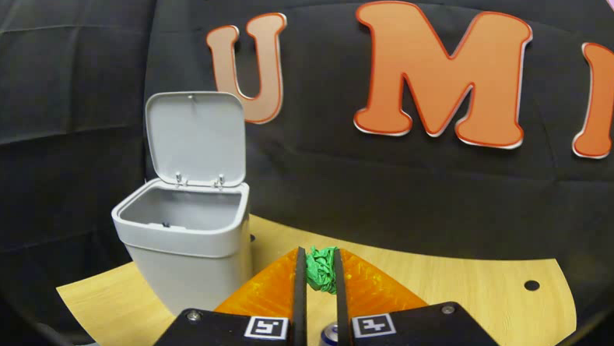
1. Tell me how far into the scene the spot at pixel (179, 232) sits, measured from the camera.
around 10.8in
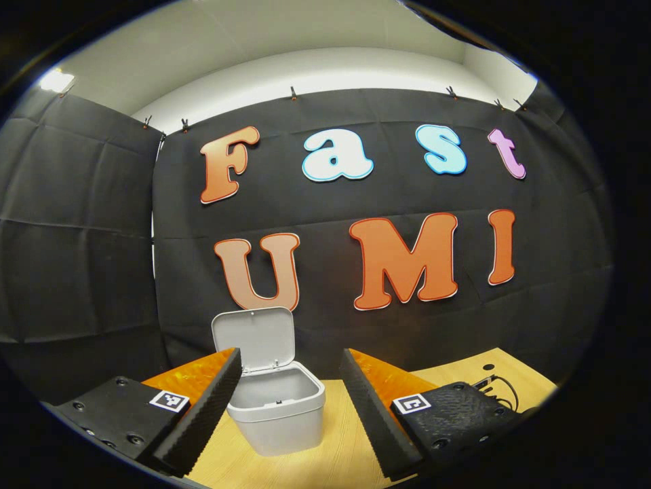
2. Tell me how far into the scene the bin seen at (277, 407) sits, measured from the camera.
around 11.9in
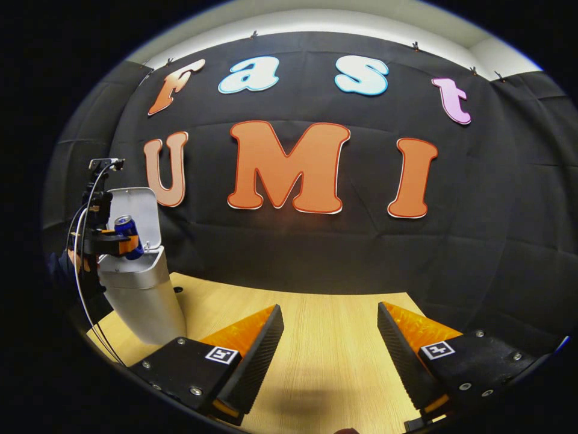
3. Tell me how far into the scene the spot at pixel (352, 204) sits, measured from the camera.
around 21.6in
